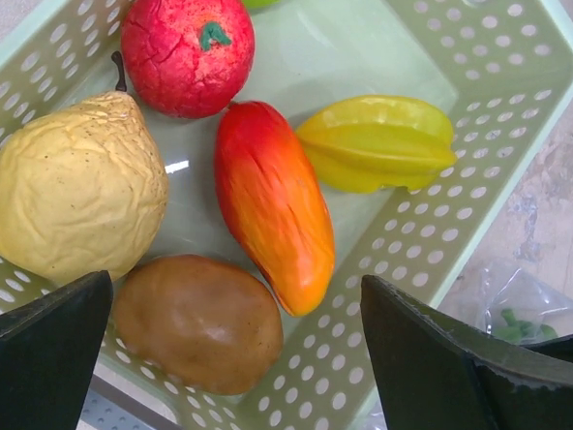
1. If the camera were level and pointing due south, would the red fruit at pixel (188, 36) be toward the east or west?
East
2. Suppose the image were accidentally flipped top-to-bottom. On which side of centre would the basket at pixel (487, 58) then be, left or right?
Right
